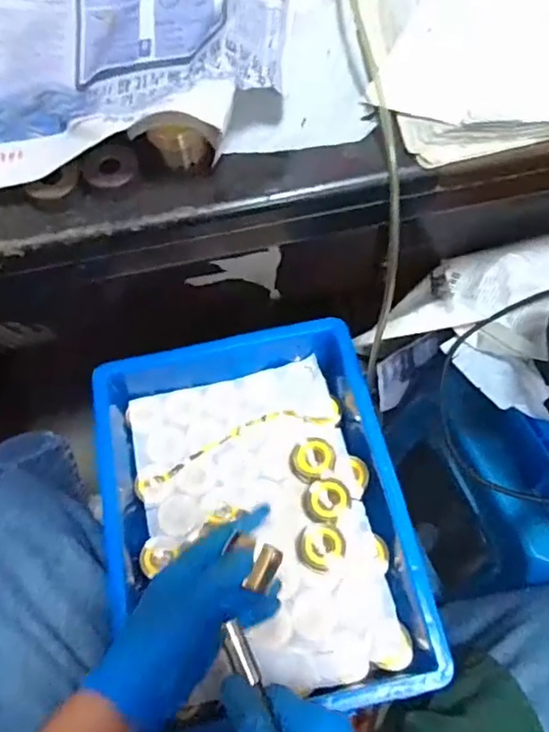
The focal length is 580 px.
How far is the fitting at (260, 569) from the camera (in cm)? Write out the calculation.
Edges: (275, 548), (253, 592)
Actual size ≈ 3.4 cm
Size in pixels = √((275 − 253)² + (592 − 548)²) = 49 px
Distance = focal length × actual size ÷ size in pixels = 580 × 3.4 ÷ 49 = 40.2 cm
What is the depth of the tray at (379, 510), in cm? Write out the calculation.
Edges: (264, 330), (343, 712)
Actual size ≈ 36.6 cm
Size in pixels = √((343 − 264)² + (712 − 330)²) = 390 px
Distance = focal length × actual size ÷ size in pixels = 580 × 36.6 ÷ 390 = 54.4 cm
